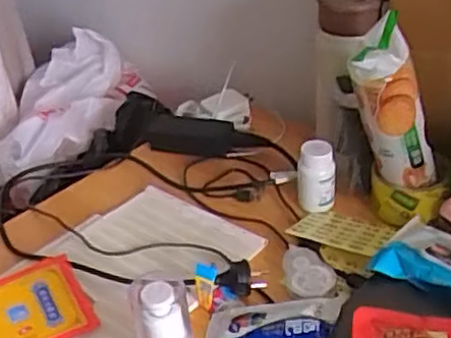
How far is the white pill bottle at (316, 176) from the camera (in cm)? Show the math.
Edges: (316, 139), (316, 213)
Actual size ~ 8.3 cm
Size in the image = 213 - 139 = 74 px
Focal length ~ 670 px
Distance from the camera = focal length * actual size / size in the image = 670 * 8.3 / 74 = 75.1 cm
